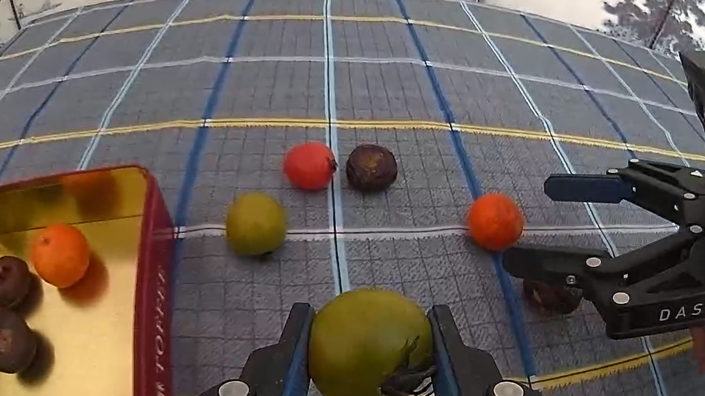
1. From the camera's viewpoint, on which side of the dark fruit @ [372, 168] is the orange @ [61, 253] located: right or left?
a) left
b) right
a
2. If this picture were rotated 180 degrees, would the dark fruit @ [372, 168] end up to the right or left of the orange @ [61, 253]?
a) left
b) right
a
3. Would the lens need a longer focus distance for the green fruit @ [368, 332] than for the orange @ [61, 253]?
a) no
b) yes
a
4. Stretching a string straight from the camera to each, which of the orange @ [61, 253] or the green fruit @ [368, 332] needs less string?
a) the orange
b) the green fruit
b
